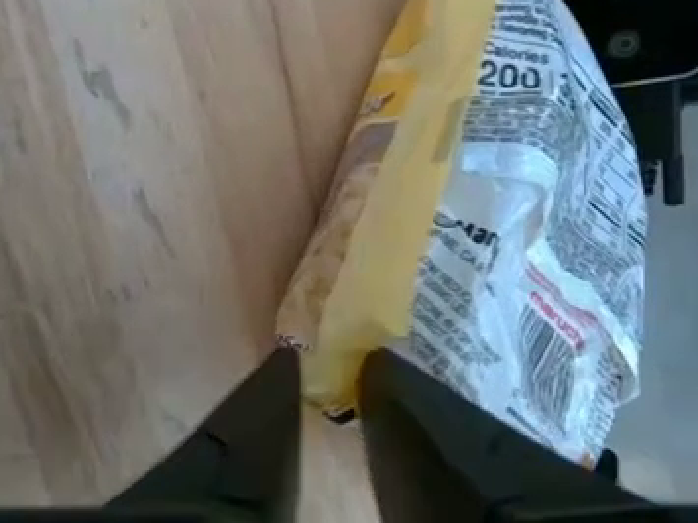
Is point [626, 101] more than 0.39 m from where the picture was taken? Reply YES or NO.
NO
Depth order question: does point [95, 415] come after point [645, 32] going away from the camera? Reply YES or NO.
NO
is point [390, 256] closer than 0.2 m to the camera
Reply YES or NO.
YES
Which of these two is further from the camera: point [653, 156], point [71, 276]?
point [653, 156]
